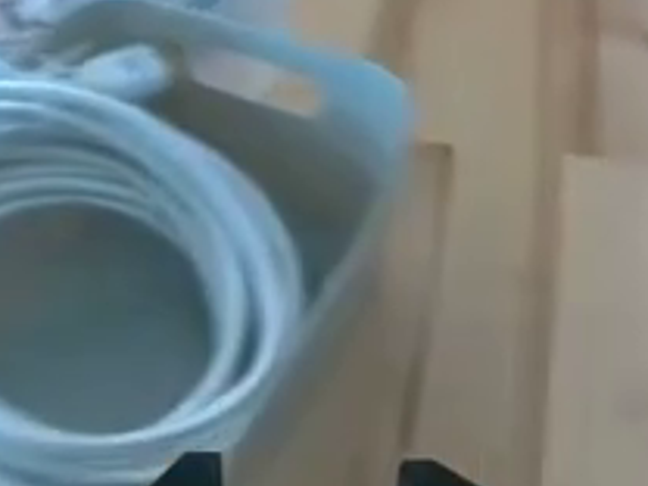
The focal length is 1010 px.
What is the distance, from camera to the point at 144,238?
1.309 ft

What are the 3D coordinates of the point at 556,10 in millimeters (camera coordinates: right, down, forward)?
(103, -104, 480)

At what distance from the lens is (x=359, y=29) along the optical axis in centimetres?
47.7

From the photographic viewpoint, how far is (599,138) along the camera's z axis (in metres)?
0.43

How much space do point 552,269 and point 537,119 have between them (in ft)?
0.26

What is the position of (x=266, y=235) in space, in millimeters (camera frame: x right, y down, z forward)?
(-20, -2, 339)

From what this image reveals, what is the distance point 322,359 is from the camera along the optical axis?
34.2cm

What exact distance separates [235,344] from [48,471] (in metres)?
0.07

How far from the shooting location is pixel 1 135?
0.33m

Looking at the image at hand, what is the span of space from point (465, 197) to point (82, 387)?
0.17 m

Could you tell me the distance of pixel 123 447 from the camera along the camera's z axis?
27.6 cm

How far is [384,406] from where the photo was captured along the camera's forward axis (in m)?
0.35

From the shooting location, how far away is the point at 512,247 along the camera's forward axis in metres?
0.40

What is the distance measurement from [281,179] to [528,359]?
0.11 metres

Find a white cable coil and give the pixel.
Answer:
(70,316)
